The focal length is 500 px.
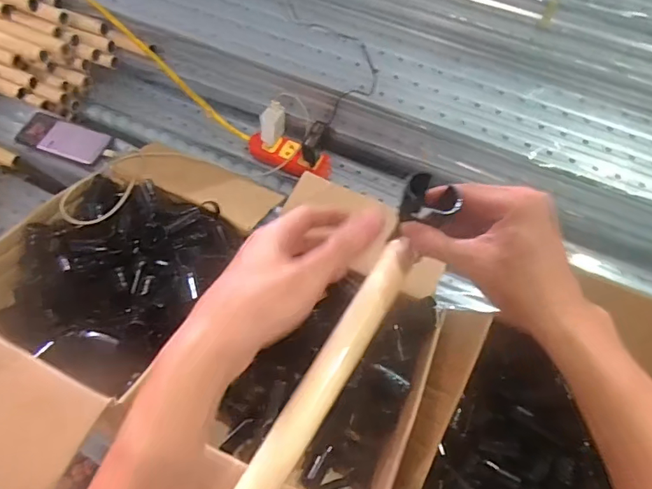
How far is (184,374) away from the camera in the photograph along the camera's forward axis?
256 millimetres

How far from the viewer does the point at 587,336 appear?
322 mm

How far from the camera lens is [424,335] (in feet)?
2.276

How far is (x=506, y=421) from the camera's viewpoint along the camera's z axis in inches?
26.17

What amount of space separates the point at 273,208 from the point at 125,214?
0.762 feet

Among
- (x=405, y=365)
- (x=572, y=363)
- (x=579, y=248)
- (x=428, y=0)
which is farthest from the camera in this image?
(x=579, y=248)

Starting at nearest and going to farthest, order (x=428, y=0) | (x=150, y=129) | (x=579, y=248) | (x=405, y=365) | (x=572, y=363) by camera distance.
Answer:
(x=572, y=363) → (x=405, y=365) → (x=428, y=0) → (x=579, y=248) → (x=150, y=129)

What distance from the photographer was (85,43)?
0.962 meters

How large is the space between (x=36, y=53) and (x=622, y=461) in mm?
1071

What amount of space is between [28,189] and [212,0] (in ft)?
1.601

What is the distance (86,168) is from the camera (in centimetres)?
87.5

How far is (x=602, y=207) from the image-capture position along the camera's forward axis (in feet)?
2.679

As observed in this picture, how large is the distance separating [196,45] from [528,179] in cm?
64.5

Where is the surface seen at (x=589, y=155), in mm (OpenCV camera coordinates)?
(416, -140, 794)

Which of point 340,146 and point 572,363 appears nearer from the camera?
point 572,363

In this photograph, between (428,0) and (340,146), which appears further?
(340,146)

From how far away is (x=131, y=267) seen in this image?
0.732 meters

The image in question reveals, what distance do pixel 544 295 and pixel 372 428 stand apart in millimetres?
463

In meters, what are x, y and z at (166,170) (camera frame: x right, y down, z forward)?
(-0.256, -0.118, 0.798)

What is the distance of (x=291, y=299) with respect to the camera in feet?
0.979

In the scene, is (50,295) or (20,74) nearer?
(50,295)

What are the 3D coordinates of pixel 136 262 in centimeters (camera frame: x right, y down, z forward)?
(-27.4, 2.6, 71.9)

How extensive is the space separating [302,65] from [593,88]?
0.480 meters
